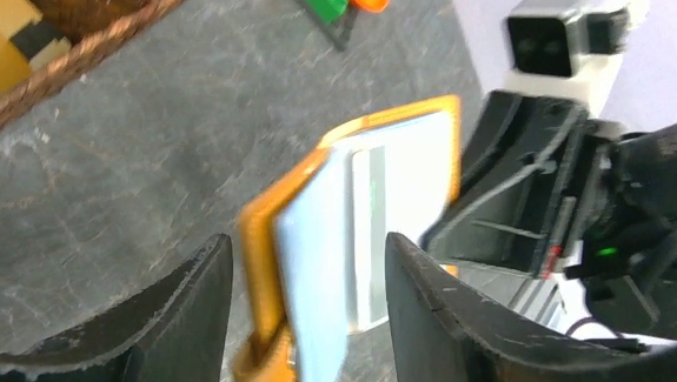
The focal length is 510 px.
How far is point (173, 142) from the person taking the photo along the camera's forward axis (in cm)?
30.1

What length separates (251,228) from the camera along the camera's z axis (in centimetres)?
14.2

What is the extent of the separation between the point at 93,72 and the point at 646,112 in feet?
2.16

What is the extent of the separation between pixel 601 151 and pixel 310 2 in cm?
26.0

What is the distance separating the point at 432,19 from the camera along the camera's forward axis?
64.9cm

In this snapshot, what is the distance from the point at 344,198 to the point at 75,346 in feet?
0.47

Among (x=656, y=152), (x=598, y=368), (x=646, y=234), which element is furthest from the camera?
(x=646, y=234)

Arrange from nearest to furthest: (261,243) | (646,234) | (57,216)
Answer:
(261,243), (57,216), (646,234)

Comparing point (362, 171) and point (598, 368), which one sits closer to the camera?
point (598, 368)

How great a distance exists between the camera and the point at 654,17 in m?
0.63

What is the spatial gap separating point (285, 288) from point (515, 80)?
0.754 feet

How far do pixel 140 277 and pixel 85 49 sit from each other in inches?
5.09

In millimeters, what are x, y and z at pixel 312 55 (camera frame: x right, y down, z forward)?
(-23, -116, 432)

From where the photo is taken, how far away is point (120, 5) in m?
0.23

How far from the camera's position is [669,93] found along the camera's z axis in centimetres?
64.5

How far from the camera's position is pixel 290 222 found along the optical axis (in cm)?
14.9

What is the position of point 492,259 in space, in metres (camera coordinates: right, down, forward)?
(0.084, 0.037, 0.285)

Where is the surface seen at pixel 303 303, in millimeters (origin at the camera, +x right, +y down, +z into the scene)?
(-12, 36, 163)

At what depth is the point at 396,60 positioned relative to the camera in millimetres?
547

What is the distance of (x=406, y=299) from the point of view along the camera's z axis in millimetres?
112

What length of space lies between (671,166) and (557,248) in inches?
3.57

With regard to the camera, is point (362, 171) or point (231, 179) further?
point (231, 179)

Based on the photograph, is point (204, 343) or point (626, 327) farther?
point (626, 327)
